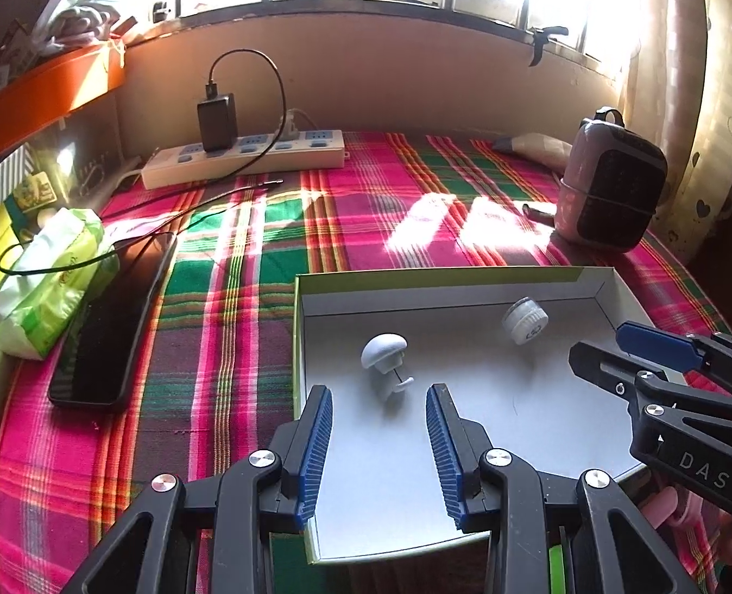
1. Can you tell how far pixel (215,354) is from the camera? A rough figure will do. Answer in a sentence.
From where the picture was taken, pixel (215,354) is about 7 inches away.
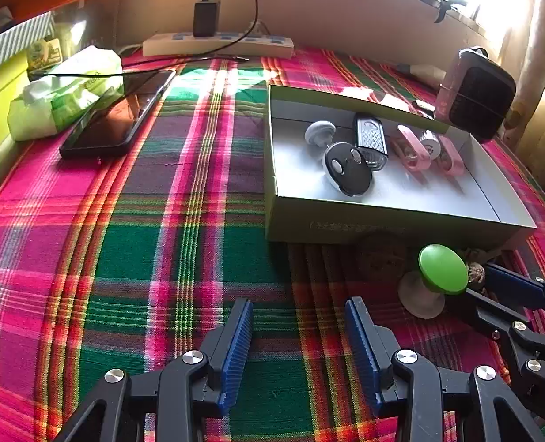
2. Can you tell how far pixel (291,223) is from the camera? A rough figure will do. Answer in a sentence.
From where the picture was taken, pixel (291,223) is about 6 inches away.
